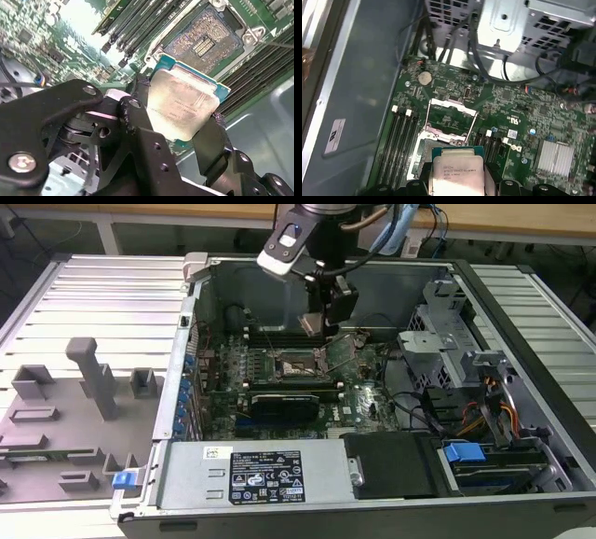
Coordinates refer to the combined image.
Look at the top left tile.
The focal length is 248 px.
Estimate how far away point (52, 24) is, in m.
0.23
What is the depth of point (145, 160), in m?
0.08
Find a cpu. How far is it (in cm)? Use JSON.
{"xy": [183, 108], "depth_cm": 14.6}
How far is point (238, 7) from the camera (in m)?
0.22
